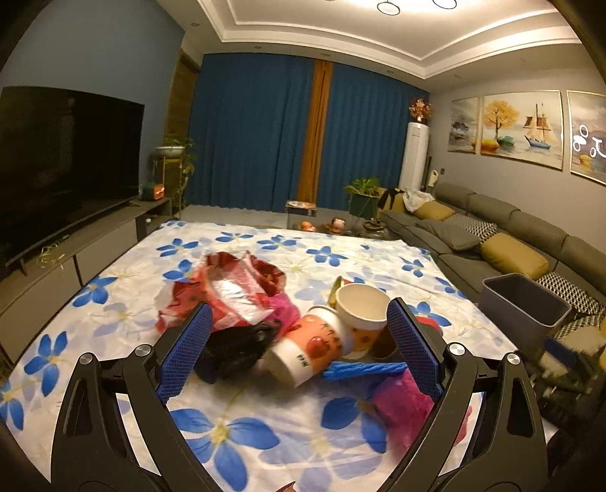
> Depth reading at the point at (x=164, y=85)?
179 centimetres
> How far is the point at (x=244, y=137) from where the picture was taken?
298 centimetres
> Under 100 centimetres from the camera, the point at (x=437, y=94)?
No
